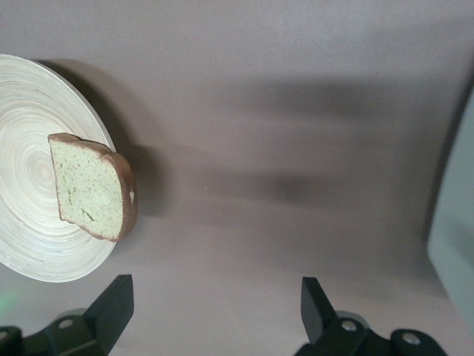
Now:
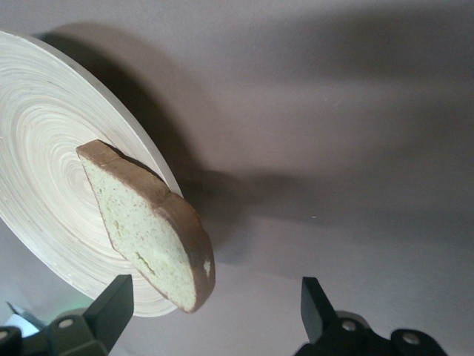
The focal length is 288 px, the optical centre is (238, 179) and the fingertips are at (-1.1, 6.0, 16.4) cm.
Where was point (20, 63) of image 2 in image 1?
[18, 77]
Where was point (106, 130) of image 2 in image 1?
[70, 123]
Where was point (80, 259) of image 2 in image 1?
[21, 242]
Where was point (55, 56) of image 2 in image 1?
[48, 71]
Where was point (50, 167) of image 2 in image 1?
[14, 159]
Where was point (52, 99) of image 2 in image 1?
[34, 103]
